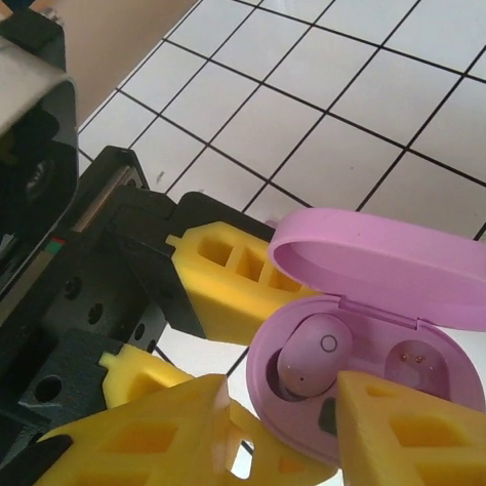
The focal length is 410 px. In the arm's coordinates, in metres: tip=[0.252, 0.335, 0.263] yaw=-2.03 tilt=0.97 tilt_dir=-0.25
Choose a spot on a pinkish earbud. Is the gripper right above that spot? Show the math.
Pinkish earbud: at (307, 361)
Spot straight below the gripper: (291, 397)
Offset right in the image ≈ 0.005 m
Offset up in the image ≈ 0.008 m
Image right, in the arm's axes = (cos(yaw), sin(yaw)) = (cos(-2.03), sin(-2.03)) = (-0.443, -0.896)
Image up, in the arm's axes = (-sin(yaw), cos(yaw)) = (0.896, -0.443)
Move = offset right × image right + offset up × image up = 0.005 × (-0.443, -0.896) + 0.008 × (0.896, -0.443) = (0.005, -0.008) m
New position = tip + move = (0.252, 0.335) + (0.005, -0.008) = (0.257, 0.327) m
Distance to move = √(0.005² + (-0.008)²) = 0.009 m
Lined up (within 0.02 m)? 0.009 < 0.02, so yes
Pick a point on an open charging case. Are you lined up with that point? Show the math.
Open charging case: at (455, 390)
Spot straight below the gripper: (291, 397)
Offset right in the image ≈ 0.038 m
Offset up in the image ≈ 0.001 m
Image right, in the arm's axes = (cos(yaw), sin(yaw)) = (cos(-2.03), sin(-2.03)) = (-0.443, -0.896)
Image up, in the arm's axes = (-sin(yaw), cos(yaw)) = (0.896, -0.443)
Move = offset right × image right + offset up × image up = 0.038 × (-0.443, -0.896) + 0.001 × (0.896, -0.443) = (-0.016, -0.034) m
New position = tip + move = (0.252, 0.335) + (-0.016, -0.034) = (0.236, 0.301) m
Distance to move = √((-0.016)² + (-0.034)²) = 0.038 m
Lined up (within 0.02 m)? 0.038 ≥ 0.02, so no
